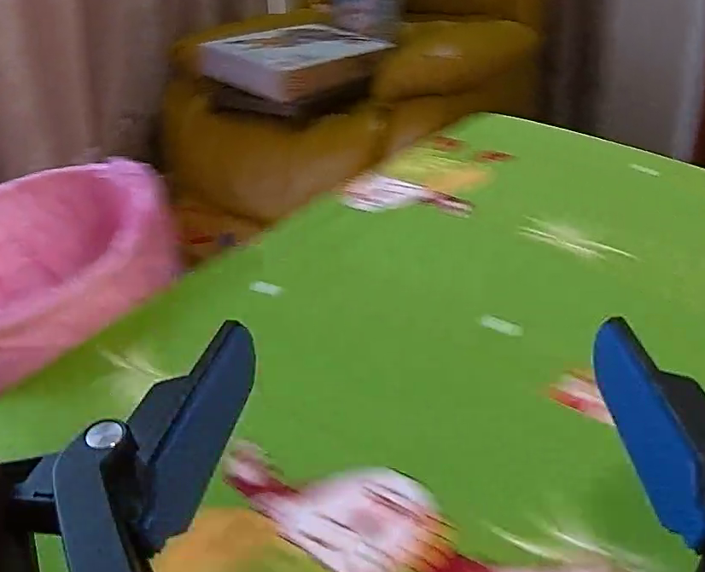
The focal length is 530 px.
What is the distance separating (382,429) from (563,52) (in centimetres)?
163.2

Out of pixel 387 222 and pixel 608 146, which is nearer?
pixel 387 222

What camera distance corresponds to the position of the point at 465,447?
22.7cm

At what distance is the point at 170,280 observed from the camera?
0.38 metres

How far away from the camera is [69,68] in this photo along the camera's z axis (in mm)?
1101

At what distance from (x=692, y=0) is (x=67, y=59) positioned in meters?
1.65

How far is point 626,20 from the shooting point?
1200 mm

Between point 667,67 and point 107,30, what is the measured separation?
5.151ft

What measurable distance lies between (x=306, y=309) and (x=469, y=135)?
0.901ft

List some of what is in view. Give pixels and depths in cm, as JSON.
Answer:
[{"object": "green worktop", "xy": [428, 246], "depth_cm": 35.0}]

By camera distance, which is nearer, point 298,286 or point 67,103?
point 298,286

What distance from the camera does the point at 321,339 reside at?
0.963 feet

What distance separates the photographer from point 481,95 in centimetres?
101.8

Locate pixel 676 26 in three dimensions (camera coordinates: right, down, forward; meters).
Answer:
(0.882, -0.691, 1.112)

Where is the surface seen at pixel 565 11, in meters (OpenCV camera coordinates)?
(0.667, -0.861, 1.406)

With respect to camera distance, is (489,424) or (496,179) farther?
(496,179)

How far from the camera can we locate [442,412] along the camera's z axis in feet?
0.80

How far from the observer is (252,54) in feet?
3.52
